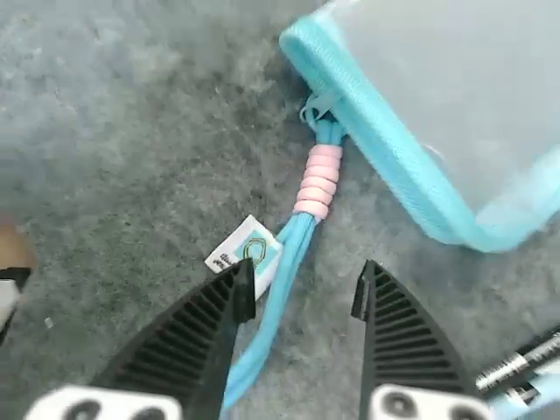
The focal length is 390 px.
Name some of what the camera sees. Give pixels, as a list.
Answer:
- white tag [247, 254]
- blue pull cord [297, 241]

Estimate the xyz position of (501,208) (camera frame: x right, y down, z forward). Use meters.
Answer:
(0.098, -0.001, 0.182)

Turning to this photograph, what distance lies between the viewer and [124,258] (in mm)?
170

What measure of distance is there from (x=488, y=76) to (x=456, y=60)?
0.017 meters

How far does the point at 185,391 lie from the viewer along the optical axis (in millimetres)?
80

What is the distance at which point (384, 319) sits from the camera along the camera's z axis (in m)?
0.104

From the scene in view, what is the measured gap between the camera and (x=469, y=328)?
0.598ft

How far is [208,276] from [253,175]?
0.048 metres

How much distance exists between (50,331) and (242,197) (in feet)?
0.326

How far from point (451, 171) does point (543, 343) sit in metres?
0.088

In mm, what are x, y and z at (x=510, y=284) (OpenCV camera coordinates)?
(102, 34, 183)

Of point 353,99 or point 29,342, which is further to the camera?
point 29,342

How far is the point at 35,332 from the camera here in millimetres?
168

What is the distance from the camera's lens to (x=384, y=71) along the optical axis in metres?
0.178

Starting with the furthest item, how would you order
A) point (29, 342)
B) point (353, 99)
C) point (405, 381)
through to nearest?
point (29, 342), point (353, 99), point (405, 381)

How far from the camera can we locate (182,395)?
0.079 metres

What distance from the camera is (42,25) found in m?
0.166

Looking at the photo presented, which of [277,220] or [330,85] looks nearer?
[330,85]
